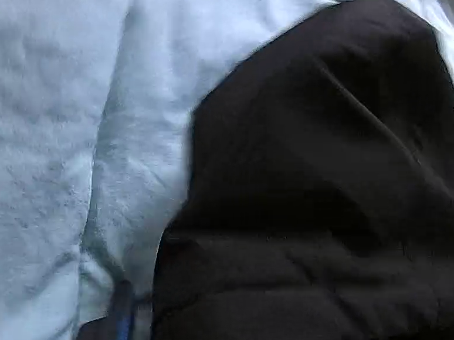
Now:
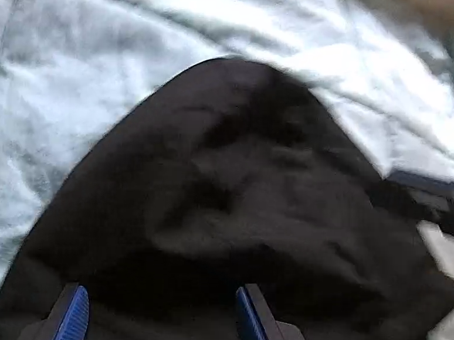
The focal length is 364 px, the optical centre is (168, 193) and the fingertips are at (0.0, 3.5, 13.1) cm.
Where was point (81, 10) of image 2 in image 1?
out of view
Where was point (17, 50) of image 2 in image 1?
out of view
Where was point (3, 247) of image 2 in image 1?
[145, 129]
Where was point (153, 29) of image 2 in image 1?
out of view
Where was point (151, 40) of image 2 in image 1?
out of view
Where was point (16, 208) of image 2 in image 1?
[161, 89]
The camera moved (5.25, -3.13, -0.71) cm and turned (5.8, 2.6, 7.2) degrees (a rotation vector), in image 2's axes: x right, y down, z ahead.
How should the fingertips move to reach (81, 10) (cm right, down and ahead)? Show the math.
In image 1: out of view, so can't triangulate
Estimated depth: about 19.4 cm
Right of the camera: about -5.2 cm
Down from the camera: about -11.0 cm
Offset = (right, down, depth) - fingertips = (-5.2, -11.0, 19.4) - (0.0, 3.5, 13.1) = (-5.2, -14.5, 6.3) cm
Would the fingertips close on that exact spot? no
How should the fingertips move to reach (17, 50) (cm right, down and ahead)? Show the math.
In image 1: out of view, so can't triangulate
Estimated depth: about 16.4 cm
Right of the camera: about -7.7 cm
Down from the camera: about -7.3 cm
Offset = (right, down, depth) - fingertips = (-7.7, -7.3, 16.4) - (0.0, 3.5, 13.1) = (-7.7, -10.8, 3.3) cm
Would the fingertips close on that exact spot? no
